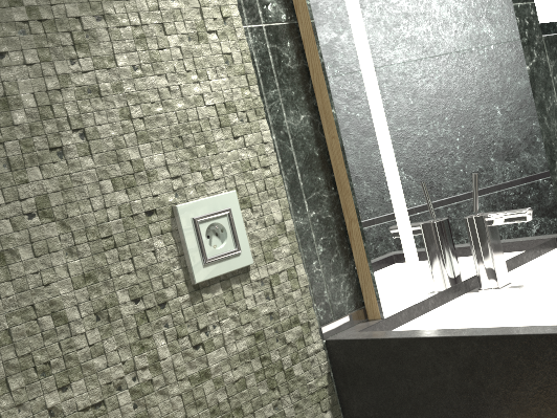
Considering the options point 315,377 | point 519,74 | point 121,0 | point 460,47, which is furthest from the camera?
point 519,74

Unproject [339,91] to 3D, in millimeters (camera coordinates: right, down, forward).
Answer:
(115, -219, 1711)

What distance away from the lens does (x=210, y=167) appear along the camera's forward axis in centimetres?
156

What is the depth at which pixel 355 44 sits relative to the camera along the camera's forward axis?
1754mm

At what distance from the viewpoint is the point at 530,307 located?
1.83 m

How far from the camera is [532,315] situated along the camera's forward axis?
1829 millimetres

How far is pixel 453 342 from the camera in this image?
1.45 m

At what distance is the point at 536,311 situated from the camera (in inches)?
72.5

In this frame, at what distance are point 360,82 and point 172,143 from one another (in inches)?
16.7

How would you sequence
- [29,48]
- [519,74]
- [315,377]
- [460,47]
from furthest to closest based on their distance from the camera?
1. [519,74]
2. [460,47]
3. [315,377]
4. [29,48]

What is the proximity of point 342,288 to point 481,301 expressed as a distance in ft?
0.93

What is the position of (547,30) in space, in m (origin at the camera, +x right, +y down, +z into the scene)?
(0.80, -0.53, 2.64)

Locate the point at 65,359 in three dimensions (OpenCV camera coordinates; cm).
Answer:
(-29, 21, 136)

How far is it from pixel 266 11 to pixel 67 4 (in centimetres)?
39

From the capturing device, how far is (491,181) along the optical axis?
199 cm

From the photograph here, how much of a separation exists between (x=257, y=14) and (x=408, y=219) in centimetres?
49

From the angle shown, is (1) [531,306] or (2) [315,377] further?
(1) [531,306]

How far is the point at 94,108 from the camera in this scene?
1432 millimetres

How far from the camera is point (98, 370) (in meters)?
1.39

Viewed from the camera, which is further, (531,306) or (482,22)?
(482,22)

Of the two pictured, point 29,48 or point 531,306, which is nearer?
point 29,48

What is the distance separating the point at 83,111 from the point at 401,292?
2.28ft

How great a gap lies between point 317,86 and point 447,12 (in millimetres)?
426
